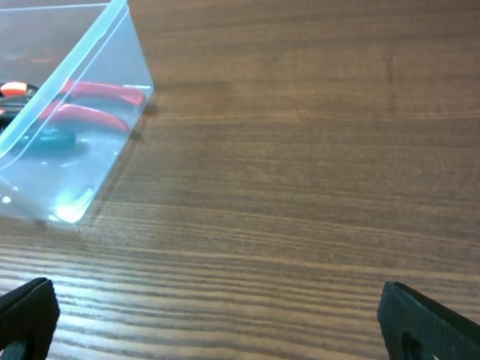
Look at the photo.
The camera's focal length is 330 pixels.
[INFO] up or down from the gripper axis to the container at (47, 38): up
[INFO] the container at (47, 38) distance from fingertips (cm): 34.4
